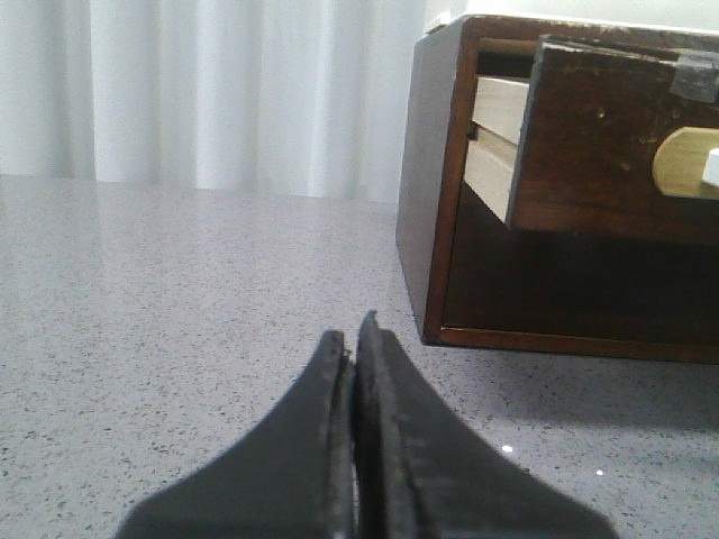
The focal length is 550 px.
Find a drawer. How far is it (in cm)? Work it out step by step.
Pixel: (592, 137)
Edge pixels: (589, 233), (604, 43)
Size in pixels = √((604 − 589)² + (233 − 43)²) = 191 px
Real size ≈ 7.7 cm
Distance = focal length × real size / size in pixels = 550 × 7.7 / 191 = 22.2 cm
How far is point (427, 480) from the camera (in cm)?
6.5
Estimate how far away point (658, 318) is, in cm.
36.9
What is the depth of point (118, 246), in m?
0.53
